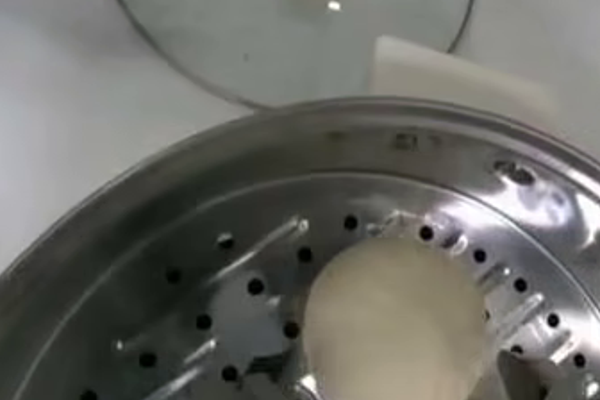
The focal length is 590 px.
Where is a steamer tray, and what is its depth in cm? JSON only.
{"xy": [156, 377], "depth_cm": 22.4}
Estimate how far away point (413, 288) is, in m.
0.22
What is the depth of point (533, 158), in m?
0.21
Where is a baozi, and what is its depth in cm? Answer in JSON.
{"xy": [395, 324], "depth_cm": 21.8}
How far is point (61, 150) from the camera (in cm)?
36.8
